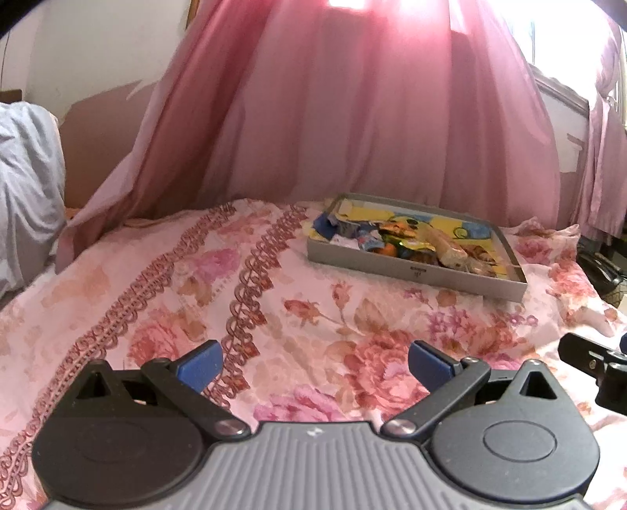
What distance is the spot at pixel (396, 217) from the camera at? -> 58.9 centimetres
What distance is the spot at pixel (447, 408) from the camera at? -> 6.6 centimetres
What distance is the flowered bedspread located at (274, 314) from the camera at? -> 36.0 centimetres
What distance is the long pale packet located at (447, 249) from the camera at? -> 39.0 centimetres
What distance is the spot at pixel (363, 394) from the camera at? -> 29.3 centimetres
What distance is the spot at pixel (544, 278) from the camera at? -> 43.7 centimetres
